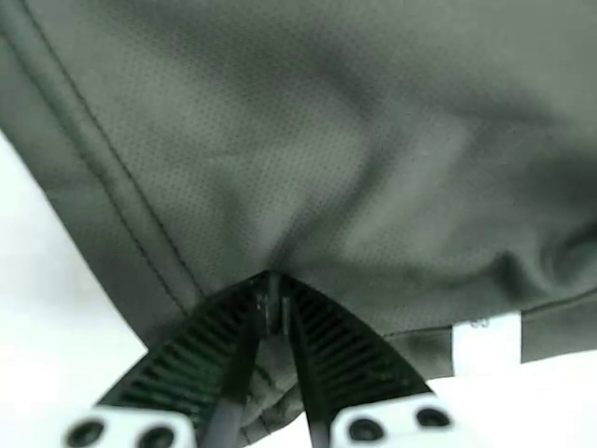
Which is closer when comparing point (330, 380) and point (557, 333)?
point (330, 380)

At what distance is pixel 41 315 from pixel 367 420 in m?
0.104

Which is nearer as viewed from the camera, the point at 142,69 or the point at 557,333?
the point at 142,69

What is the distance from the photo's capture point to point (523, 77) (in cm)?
10.3

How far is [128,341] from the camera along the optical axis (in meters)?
0.131

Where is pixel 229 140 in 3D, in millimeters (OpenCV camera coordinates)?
(-17, -21, 105)

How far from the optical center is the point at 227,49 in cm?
9.7

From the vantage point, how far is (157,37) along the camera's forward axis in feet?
0.317

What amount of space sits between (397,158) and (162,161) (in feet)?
0.197

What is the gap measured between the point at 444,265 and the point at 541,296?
0.102 feet

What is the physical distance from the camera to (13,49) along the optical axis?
0.097m

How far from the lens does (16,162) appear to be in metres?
0.102

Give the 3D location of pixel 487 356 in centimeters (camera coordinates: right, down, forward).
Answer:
(6.0, 4.2, 13.4)

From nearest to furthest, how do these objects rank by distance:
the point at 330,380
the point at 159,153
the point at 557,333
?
the point at 330,380 < the point at 159,153 < the point at 557,333

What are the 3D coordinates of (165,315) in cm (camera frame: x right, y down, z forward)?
(-3.9, 2.7, 12.3)

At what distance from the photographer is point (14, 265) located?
0.388 feet

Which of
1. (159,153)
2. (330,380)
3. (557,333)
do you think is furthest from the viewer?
(557,333)

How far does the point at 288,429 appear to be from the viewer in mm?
151

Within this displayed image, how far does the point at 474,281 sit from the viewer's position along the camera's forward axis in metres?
0.129

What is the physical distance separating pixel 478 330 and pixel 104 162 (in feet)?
0.385

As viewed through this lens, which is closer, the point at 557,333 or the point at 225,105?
the point at 225,105

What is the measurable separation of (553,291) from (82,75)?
0.141 m

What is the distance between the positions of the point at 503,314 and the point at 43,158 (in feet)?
0.442
